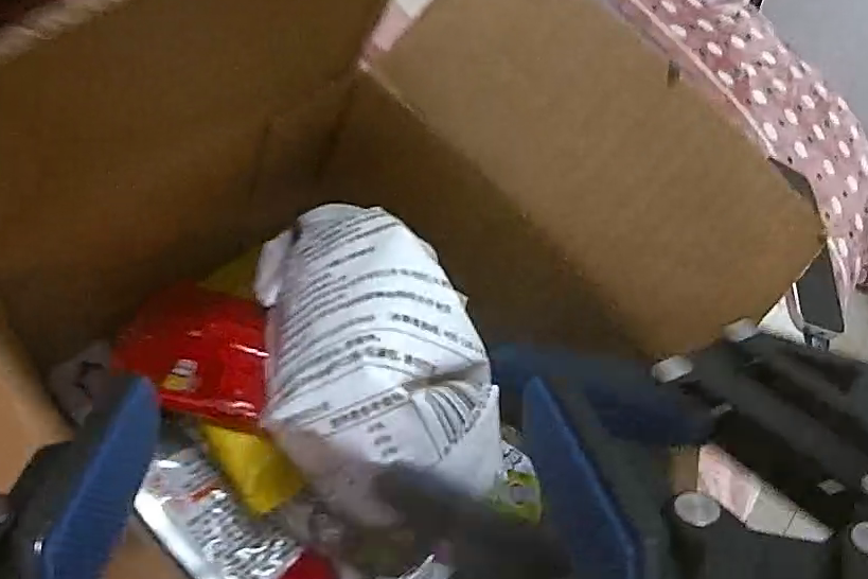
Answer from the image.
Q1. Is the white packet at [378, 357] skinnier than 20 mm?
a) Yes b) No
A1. b

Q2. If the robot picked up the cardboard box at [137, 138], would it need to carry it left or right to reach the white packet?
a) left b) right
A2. b

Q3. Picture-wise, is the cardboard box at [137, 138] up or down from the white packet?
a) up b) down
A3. a

